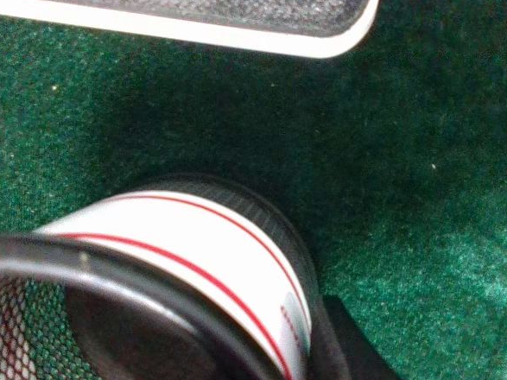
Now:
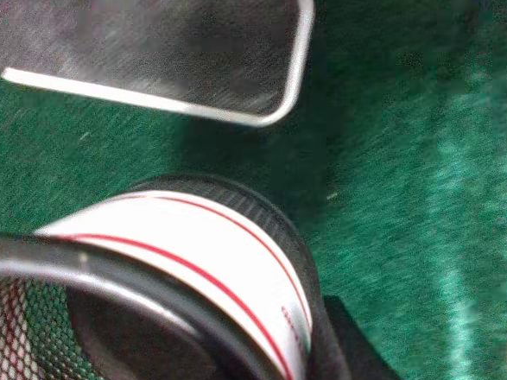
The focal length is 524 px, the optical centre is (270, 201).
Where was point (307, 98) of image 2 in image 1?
[389, 11]
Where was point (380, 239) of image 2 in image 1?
[505, 225]
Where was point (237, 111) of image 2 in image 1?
[286, 32]
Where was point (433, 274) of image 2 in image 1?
out of view
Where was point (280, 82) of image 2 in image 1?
out of view
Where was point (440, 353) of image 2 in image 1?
out of view
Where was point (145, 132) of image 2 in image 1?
[145, 79]
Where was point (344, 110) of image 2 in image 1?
[447, 27]
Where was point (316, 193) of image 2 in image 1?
[405, 160]
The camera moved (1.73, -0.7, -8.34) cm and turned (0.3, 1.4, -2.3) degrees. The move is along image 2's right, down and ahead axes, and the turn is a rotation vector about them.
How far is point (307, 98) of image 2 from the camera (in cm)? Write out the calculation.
In image 1: (389, 11)
Lens distortion: small
With the camera's turn undone = (389, 11) rotated by (-0.3, -1.4, 2.3) degrees = (383, 20)
Shift in y = 20 − 98 = -78 px
Pixels from centre = 20 − 201 = -181 px
Depth = (focal length × move down − pixels from centre × move ahead) ÷ shift = (524 × (-0.7) − (-181) × (-8.34)) ÷ (-78) = (-366.8 − 1509.54) ÷ (-78) = -1876.34 ÷ (-78) = 24.1 cm
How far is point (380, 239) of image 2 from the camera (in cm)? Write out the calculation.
In image 1: (505, 225)
Lens distortion: small
With the camera's turn undone = (505, 225) rotated by (-0.3, -1.4, 2.3) degrees = (489, 237)
Shift in x = 489 − 380 = 109 px
Pixels from centre = 489 − 270 = 219 px
Depth = (focal length × move right − pixels from centre × move ahead) ÷ shift = (524 × 1.73 − 219 × (-8.34)) ÷ 109 = (906.52 − (-1826.46)) ÷ 109 = 2732.98 ÷ 109 = 25.1 cm
